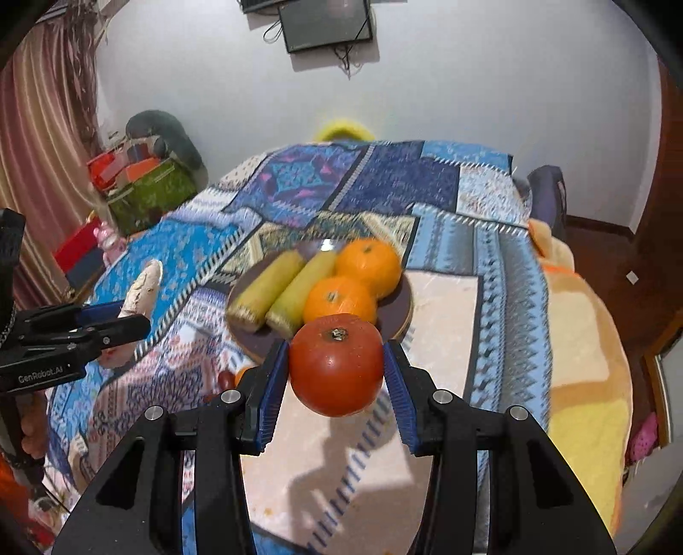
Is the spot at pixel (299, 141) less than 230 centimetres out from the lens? yes
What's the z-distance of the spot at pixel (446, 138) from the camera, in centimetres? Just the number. 105.9
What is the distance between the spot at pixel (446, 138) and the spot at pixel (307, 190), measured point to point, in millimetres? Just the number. 991
